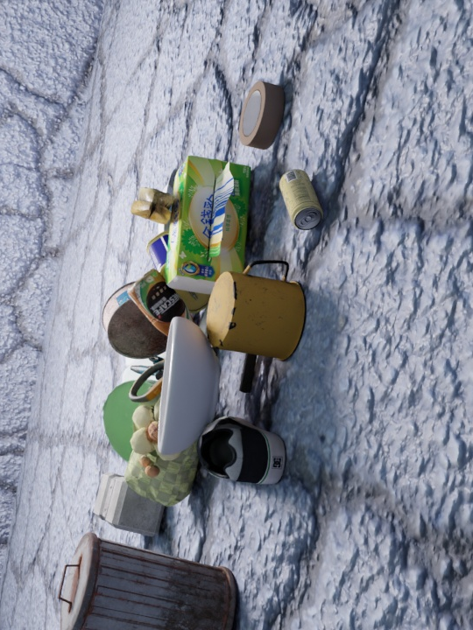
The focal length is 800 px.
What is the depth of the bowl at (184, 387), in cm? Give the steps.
Opposite edges: (188, 319), (172, 456)
Physical span ≈ 17.7 cm
Span in pixels = √((188 - 172)² + (456 - 319)²) = 138 px
Depth = focal length · physical span / span in pixels = 800 · 17.7 / 138 = 102.6 cm
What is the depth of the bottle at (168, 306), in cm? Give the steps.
Opposite edges: (145, 273), (194, 318)
Physical span ≈ 10.1 cm
Span in pixels = √((194 - 145)² + (318 - 273)²) = 67 px
Depth = focal length · physical span / span in pixels = 800 · 10.1 / 67 = 120.6 cm
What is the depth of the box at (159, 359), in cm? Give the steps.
Opposite edges: (124, 382), (202, 315)
Physical span ≈ 18.0 cm
Span in pixels = √((202 - 124)² + (382 - 315)²) = 103 px
Depth = focal length · physical span / span in pixels = 800 · 18.0 / 103 = 139.8 cm
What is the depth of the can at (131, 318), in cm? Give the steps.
Opposite edges: (117, 289), (159, 354)
Physical span ≈ 12.7 cm
Span in pixels = √((159 - 117)² + (354 - 289)²) = 77 px
Depth = focal length · physical span / span in pixels = 800 · 12.7 / 77 = 131.9 cm
